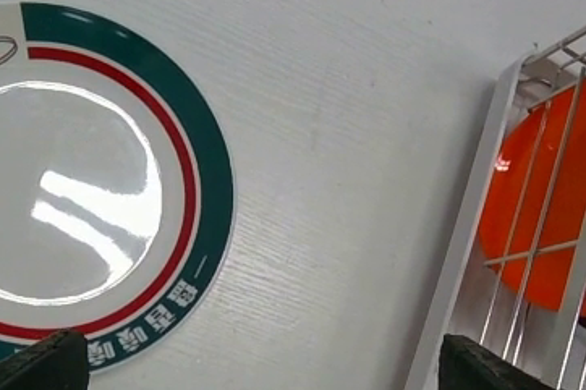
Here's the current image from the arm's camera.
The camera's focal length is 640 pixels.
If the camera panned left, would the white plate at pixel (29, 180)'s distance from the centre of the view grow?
no
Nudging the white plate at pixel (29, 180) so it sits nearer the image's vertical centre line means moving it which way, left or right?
right
